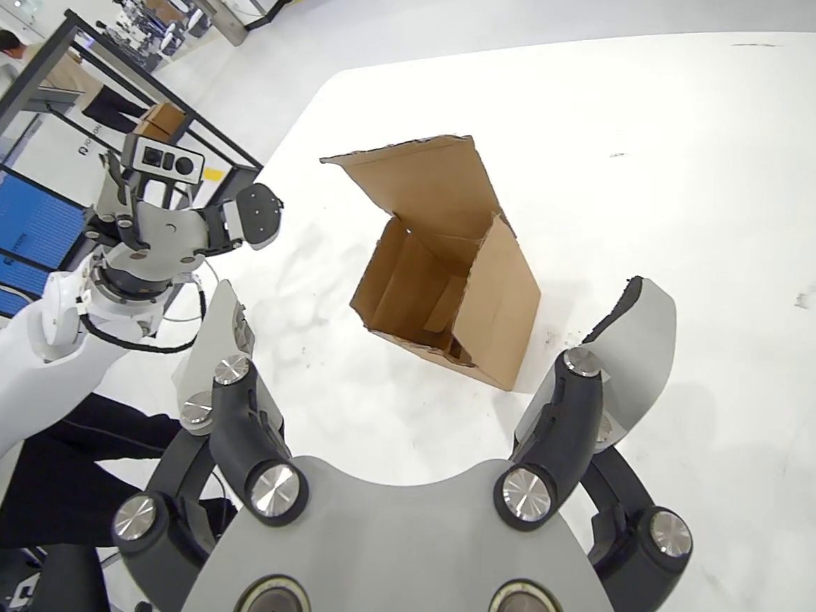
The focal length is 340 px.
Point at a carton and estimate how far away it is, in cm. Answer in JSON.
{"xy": [493, 295], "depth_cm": 19.6}
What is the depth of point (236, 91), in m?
3.176
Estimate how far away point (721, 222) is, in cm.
21.4
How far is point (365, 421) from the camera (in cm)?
29.7
